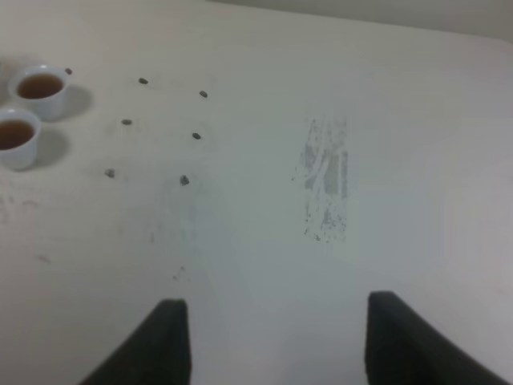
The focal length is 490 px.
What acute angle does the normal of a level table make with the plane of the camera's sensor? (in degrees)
50

